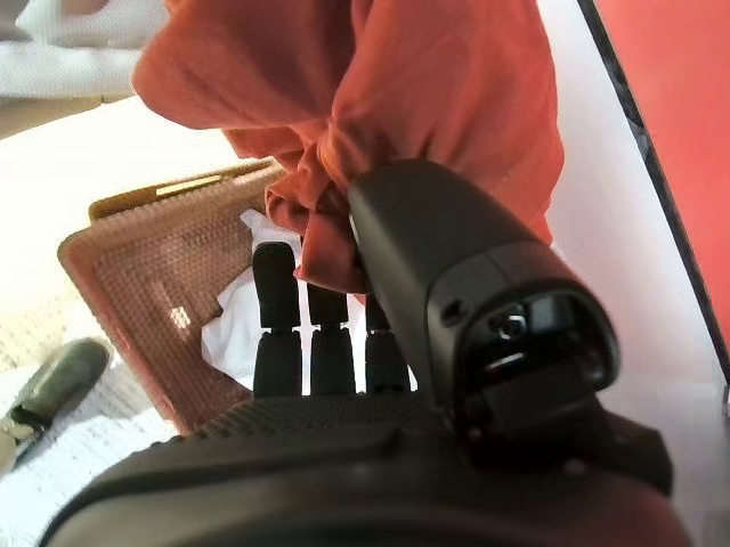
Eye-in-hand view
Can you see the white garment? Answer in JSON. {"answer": true}
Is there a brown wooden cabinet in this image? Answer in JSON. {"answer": false}
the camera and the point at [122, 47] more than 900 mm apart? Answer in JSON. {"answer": false}
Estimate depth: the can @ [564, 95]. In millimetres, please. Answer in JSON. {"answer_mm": null}
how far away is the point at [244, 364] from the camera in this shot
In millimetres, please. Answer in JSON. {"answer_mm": 459}
